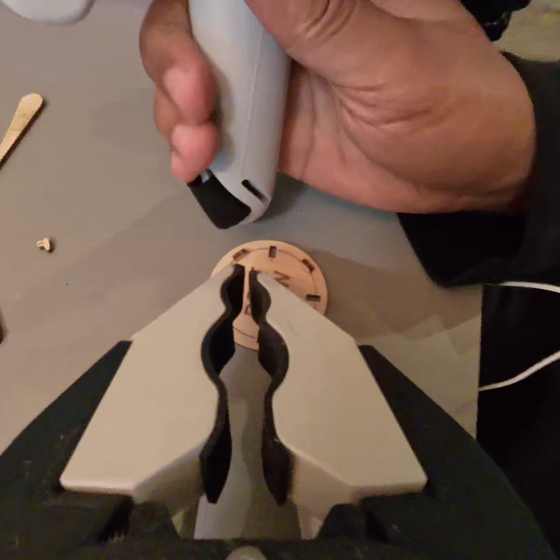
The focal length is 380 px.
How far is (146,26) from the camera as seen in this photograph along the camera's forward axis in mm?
116

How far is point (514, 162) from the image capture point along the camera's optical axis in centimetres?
12.9

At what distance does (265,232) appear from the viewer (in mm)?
186

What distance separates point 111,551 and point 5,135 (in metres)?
0.219

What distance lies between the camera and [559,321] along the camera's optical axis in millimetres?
169

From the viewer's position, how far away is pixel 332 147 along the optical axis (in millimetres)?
148

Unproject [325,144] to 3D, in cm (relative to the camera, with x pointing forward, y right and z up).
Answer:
(14.8, 1.6, 5.0)

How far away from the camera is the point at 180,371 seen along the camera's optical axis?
8.5cm

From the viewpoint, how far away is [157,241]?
0.179 m

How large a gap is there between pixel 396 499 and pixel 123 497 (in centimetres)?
4.5

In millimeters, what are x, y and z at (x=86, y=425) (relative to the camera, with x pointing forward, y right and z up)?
(70, -38, -29)

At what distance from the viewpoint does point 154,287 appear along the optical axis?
0.170 metres

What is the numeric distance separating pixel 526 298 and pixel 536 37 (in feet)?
5.256

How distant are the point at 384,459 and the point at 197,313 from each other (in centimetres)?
6.1
